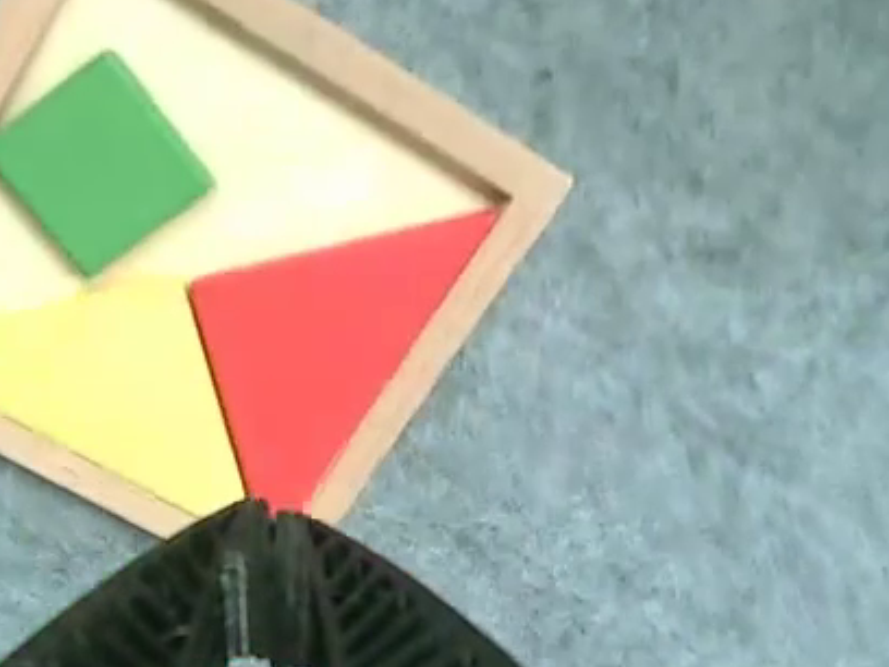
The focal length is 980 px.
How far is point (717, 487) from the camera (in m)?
0.24
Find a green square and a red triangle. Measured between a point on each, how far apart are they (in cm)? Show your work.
Green square: at (101, 168), depth ≈ 20.5 cm
Red triangle: at (308, 332), depth ≈ 21.6 cm
Offset across the image ≈ 5.5 cm
Depth offset = 21.6 - 20.5 = 1.1 cm
Straight-line distance = √(offset across the image² + depth offset²) = √(5.5² + 1.1²) = 5.6 cm
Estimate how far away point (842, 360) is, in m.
0.23
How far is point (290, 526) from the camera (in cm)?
11.7
